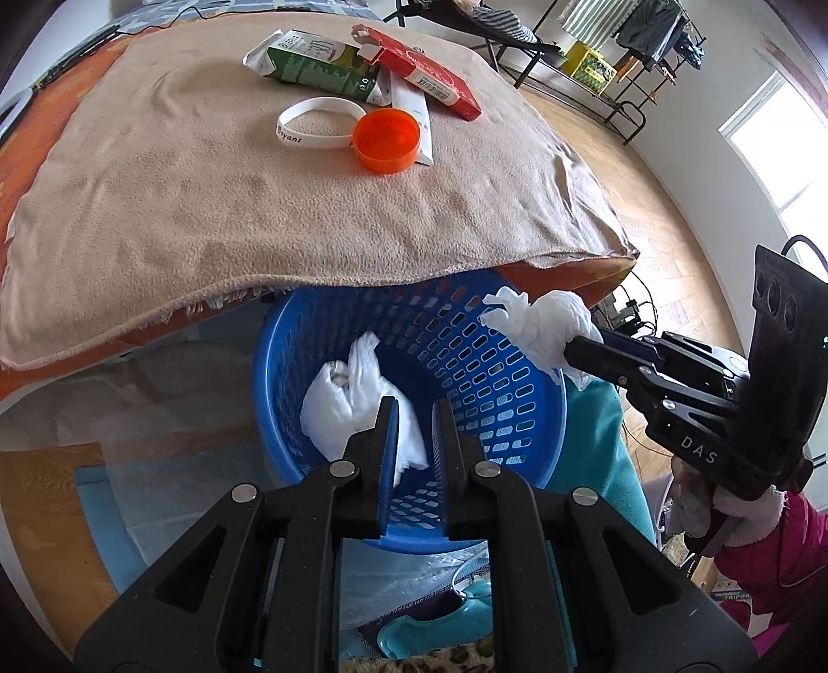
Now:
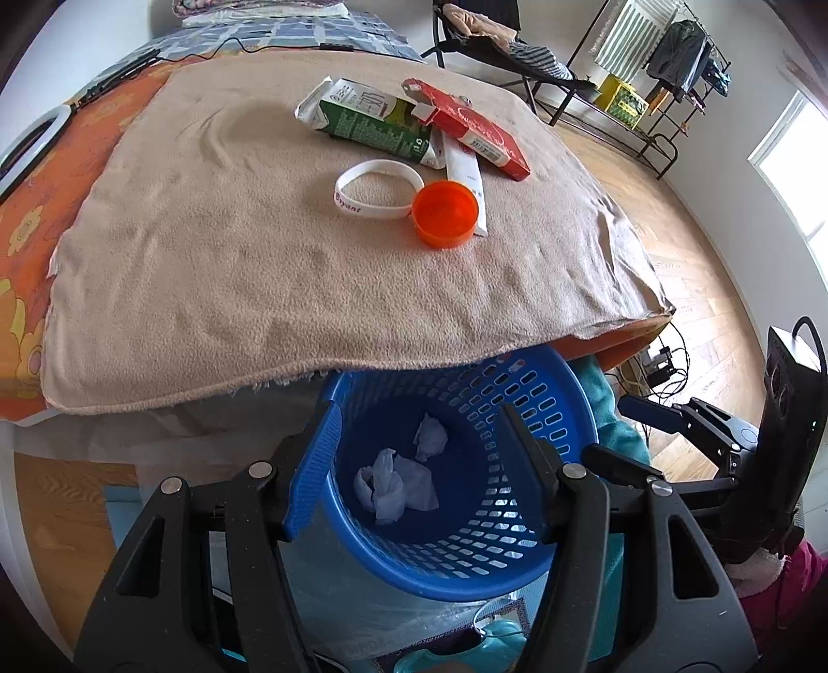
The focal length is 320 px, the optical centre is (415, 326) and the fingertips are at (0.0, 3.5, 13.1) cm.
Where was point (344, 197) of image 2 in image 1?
[285, 129]
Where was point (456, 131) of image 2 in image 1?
[402, 69]
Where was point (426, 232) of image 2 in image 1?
[366, 156]
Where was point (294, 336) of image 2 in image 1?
[227, 255]
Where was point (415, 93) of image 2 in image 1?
[363, 38]
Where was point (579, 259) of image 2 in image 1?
[533, 193]
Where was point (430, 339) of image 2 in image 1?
[368, 256]
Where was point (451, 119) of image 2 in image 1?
[397, 58]
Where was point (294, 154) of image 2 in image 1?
[241, 99]
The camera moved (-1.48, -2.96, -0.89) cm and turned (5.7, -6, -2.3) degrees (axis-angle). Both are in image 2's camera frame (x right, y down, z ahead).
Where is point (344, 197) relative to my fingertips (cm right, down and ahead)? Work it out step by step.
Same point in image 1: (285, 129)
Lens distortion: too large to triangulate
Estimated depth ≈ 20.6 cm
Right of the camera ≈ -4.9 cm
Down from the camera ≈ -9.0 cm
Offset = (right, down, depth) - fingertips = (-4.9, -9.0, 20.6) - (0.0, 3.5, 13.1) = (-4.9, -12.5, 7.5) cm
Between the fingers? no
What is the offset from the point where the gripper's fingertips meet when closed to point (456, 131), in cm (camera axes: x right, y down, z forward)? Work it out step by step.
Same point in image 1: (402, 69)
Lens distortion: too large to triangulate
Estimated depth ≈ 24.2 cm
Right of the camera ≈ 3.6 cm
Down from the camera ≈ -17.2 cm
Offset = (right, down, depth) - fingertips = (3.6, -17.2, 24.2) - (0.0, 3.5, 13.1) = (3.6, -20.7, 11.1) cm
Between the fingers? no
